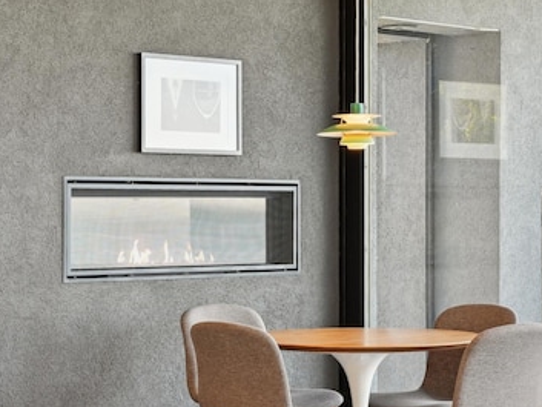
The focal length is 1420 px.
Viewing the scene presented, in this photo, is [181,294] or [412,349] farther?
[181,294]

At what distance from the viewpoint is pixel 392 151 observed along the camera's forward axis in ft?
21.5

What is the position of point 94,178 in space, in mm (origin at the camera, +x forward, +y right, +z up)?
(5802, -719, 100)

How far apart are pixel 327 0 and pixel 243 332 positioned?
2492 mm

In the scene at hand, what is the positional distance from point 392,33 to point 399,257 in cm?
103

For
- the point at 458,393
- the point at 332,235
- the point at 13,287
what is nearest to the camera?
the point at 458,393

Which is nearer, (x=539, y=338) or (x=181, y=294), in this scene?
(x=539, y=338)

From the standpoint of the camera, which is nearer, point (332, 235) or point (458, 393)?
point (458, 393)

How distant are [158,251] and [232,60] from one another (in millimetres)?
916

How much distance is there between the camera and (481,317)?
574 centimetres

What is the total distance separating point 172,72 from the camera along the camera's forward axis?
6070 millimetres

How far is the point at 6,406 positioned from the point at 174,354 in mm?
841

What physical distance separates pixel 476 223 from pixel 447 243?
7.7 inches

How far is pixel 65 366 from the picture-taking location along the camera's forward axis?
5735mm

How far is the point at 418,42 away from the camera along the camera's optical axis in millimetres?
6426

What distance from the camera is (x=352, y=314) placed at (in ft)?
21.9

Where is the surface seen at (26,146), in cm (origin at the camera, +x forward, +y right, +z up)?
(561, -96, 22)

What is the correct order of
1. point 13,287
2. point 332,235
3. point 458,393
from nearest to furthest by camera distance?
point 458,393 → point 13,287 → point 332,235

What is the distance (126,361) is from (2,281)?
2.29 feet

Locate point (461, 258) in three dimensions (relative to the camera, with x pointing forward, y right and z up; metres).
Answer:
(6.27, 0.84, -0.24)

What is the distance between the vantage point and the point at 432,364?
5731mm

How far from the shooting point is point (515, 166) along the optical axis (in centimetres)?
604

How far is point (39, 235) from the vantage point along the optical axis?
565 centimetres
